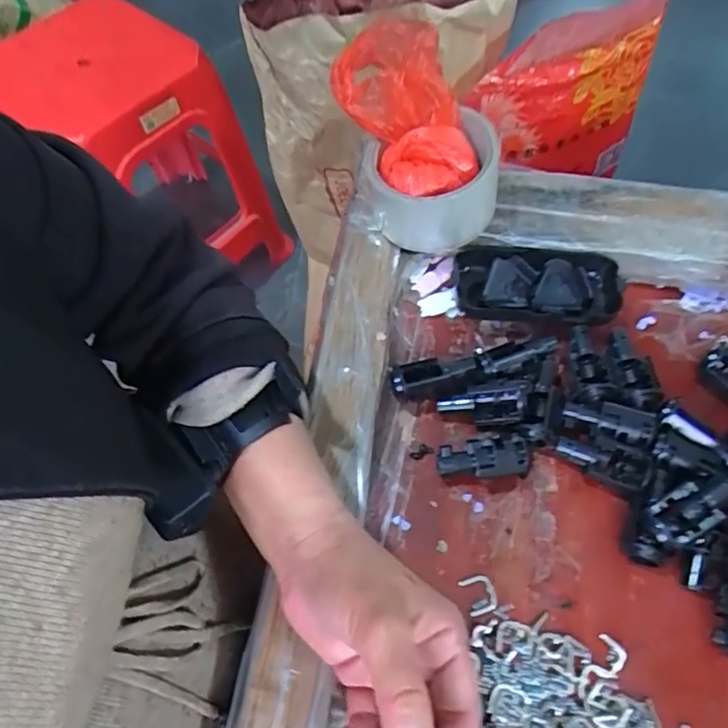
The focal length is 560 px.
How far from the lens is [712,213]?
388mm

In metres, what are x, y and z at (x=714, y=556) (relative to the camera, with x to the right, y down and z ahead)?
(0.190, 0.104, 0.303)

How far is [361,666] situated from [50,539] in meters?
0.159

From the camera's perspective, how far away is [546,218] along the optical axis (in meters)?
0.391

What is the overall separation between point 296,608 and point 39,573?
121 mm

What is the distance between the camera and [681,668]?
29.4cm

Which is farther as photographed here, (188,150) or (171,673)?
(188,150)

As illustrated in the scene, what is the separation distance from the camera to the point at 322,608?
0.807 feet

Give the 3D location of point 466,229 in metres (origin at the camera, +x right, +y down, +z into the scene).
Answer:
(0.068, -0.089, 0.369)

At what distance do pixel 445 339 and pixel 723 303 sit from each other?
0.199 metres

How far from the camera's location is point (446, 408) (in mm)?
347

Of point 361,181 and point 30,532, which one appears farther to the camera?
point 361,181

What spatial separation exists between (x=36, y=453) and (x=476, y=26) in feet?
2.102

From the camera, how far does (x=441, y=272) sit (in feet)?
1.318

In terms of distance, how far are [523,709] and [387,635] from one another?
4.50 inches

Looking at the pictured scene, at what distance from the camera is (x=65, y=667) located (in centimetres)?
17.6

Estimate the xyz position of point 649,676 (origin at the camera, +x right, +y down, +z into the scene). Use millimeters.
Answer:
(149, 163, 292)

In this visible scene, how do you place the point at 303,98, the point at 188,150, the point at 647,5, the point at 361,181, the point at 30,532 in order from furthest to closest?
the point at 188,150
the point at 303,98
the point at 647,5
the point at 361,181
the point at 30,532

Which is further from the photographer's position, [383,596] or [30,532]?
[383,596]

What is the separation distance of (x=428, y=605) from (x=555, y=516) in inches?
4.70

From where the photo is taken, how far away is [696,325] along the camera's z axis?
1.293ft

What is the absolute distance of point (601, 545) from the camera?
322mm

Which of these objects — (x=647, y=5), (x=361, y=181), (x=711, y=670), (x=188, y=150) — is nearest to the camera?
(x=711, y=670)
